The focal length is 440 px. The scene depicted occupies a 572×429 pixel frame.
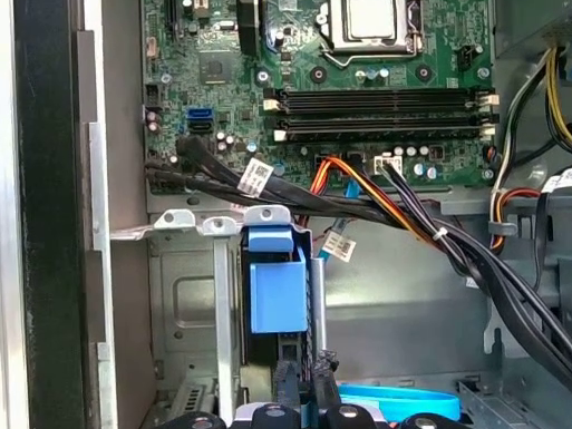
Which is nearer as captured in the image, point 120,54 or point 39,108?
point 39,108

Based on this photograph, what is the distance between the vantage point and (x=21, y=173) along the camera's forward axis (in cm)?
14.2

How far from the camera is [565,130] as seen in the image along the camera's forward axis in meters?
0.287

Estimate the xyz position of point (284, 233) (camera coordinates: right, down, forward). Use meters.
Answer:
(0.000, 0.007, 0.164)

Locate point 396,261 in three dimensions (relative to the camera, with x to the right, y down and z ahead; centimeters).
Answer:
(8.2, 3.5, 33.0)

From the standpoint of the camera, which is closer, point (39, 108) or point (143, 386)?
point (39, 108)

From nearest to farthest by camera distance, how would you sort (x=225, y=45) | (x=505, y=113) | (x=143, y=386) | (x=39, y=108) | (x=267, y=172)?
(x=39, y=108) → (x=267, y=172) → (x=143, y=386) → (x=225, y=45) → (x=505, y=113)

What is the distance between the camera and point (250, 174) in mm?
234

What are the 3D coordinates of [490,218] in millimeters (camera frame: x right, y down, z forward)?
(139, 3, 301)

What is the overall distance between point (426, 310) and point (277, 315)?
20.1cm

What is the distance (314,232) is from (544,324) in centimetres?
13.3

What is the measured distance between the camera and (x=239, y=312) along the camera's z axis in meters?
0.168

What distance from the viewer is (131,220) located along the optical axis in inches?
9.97

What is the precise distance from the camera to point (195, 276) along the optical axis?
12.43 inches

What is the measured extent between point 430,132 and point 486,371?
186 mm

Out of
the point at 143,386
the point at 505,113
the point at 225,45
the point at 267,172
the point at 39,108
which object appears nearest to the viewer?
the point at 39,108

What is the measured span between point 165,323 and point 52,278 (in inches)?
7.09

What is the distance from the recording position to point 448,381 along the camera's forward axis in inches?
12.96

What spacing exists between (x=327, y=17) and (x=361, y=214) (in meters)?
0.148

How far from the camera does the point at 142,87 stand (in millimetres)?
295

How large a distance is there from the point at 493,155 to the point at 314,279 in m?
0.197

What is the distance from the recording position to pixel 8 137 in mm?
308
